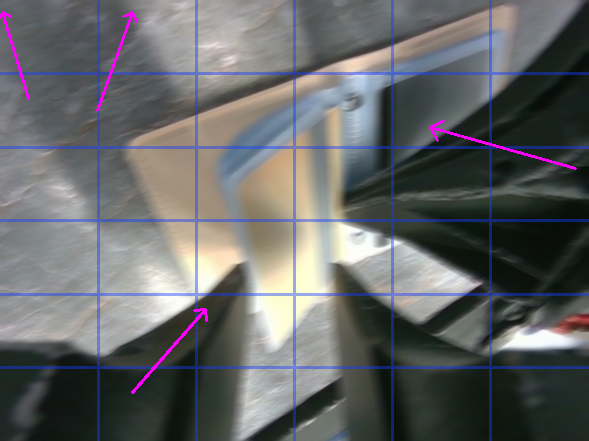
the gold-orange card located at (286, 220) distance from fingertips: 2.2 cm
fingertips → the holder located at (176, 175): 5.4 cm
